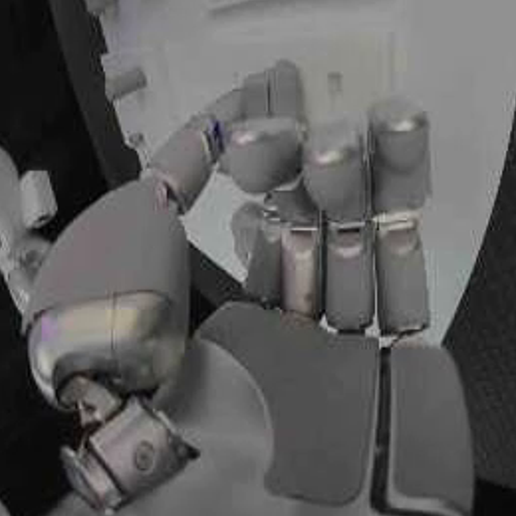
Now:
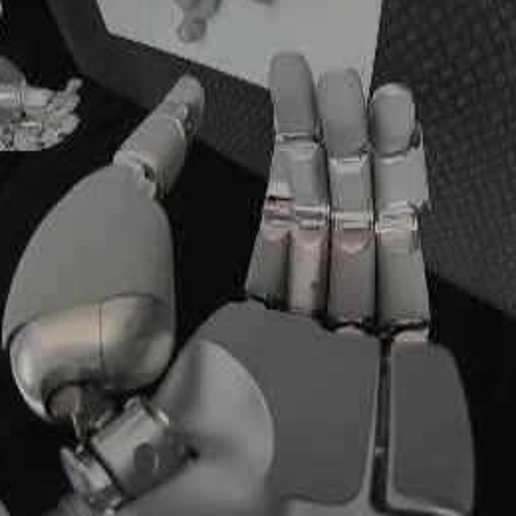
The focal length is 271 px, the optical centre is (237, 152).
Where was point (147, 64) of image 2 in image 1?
[200, 261]
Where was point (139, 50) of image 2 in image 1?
[193, 248]
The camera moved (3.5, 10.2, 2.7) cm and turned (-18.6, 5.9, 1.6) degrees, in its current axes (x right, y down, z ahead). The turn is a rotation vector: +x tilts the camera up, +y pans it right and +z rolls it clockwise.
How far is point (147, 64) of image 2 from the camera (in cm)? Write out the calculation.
In image 1: (200, 261)
Lens distortion: too large to triangulate
Depth ≈ 35.9 cm
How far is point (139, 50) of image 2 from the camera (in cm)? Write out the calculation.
In image 1: (193, 248)
Lens distortion: too large to triangulate
Depth ≈ 35.1 cm
